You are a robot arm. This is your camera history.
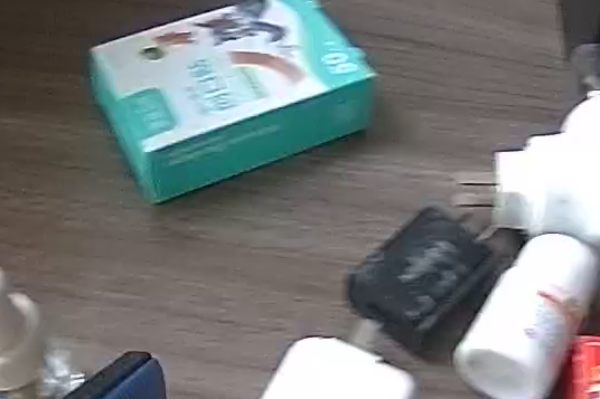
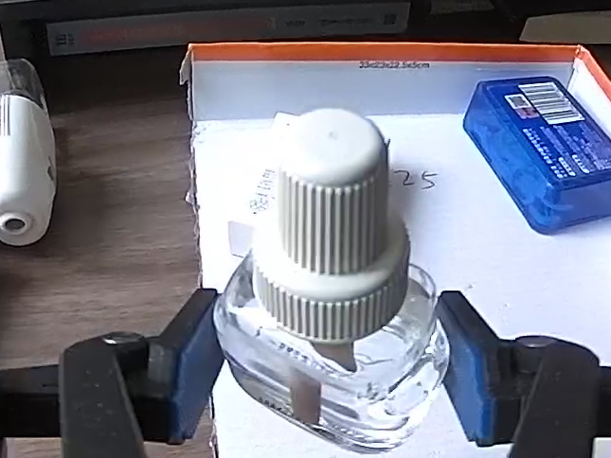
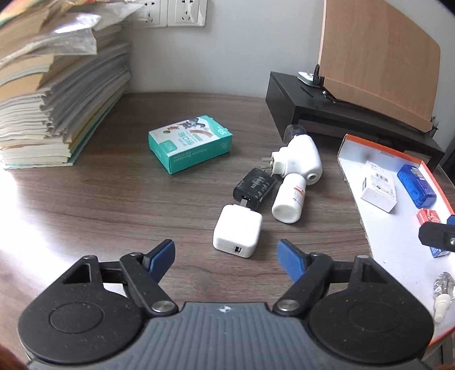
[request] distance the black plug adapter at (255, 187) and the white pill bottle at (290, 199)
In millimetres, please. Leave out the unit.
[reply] 43
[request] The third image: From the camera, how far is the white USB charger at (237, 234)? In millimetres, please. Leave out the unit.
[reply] 190
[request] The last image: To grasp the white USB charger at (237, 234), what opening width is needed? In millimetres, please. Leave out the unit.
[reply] 41
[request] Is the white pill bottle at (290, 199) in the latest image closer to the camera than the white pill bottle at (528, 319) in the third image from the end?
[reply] Yes.
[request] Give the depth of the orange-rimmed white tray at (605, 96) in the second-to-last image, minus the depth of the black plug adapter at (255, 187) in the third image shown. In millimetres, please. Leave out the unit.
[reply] 139
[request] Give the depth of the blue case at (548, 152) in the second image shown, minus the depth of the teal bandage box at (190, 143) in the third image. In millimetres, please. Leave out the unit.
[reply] 79
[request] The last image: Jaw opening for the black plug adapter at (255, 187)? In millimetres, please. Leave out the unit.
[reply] 34
